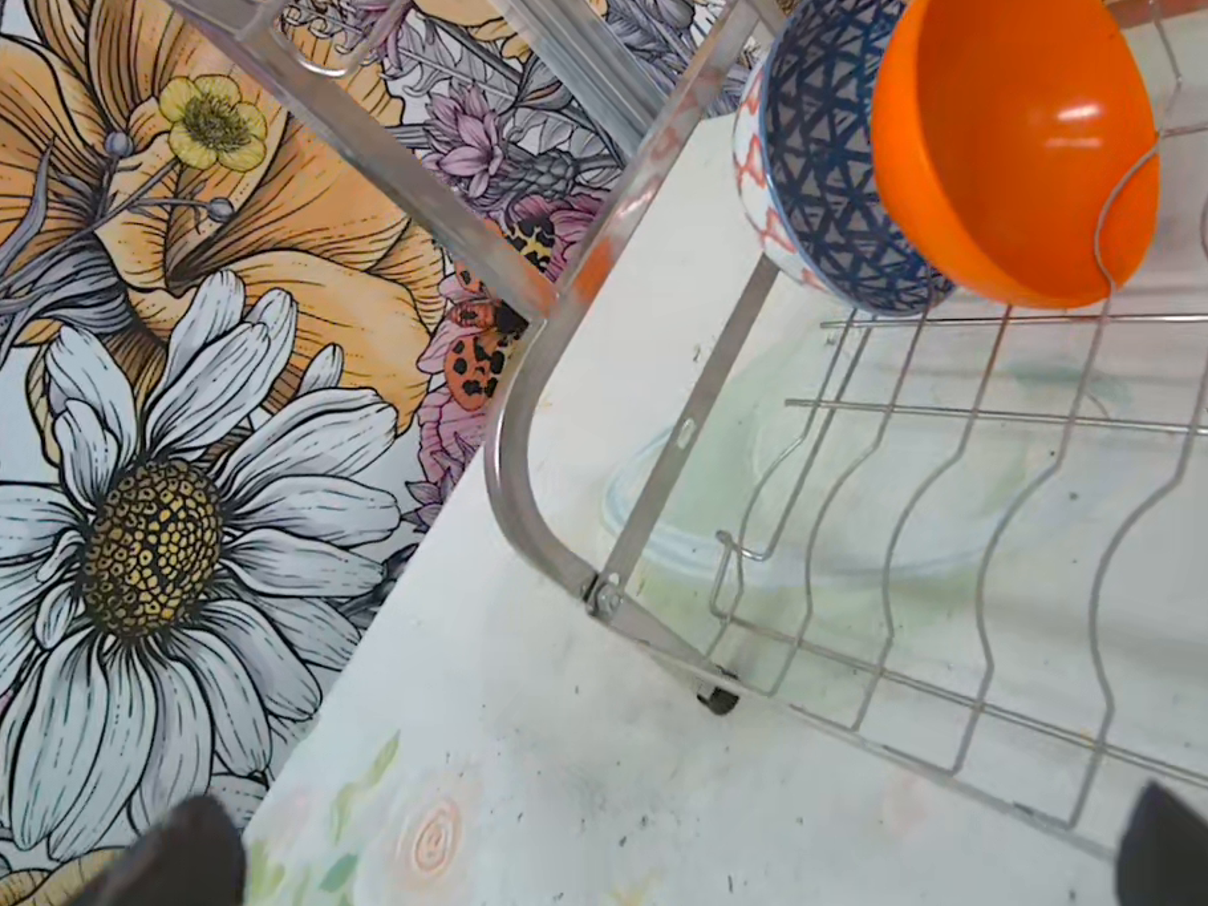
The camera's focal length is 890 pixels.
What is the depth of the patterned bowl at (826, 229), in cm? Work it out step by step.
Actual size ≈ 10.3 cm
Edges: (804, 3), (857, 307)
Size in pixels = √((857 − 804)² + (307 − 3)²) = 309 px
Depth = focal length × actual size / size in pixels = 890 × 10.3 / 309 = 29.7 cm
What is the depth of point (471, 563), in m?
0.55
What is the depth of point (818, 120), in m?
0.31
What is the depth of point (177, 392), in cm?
57.0
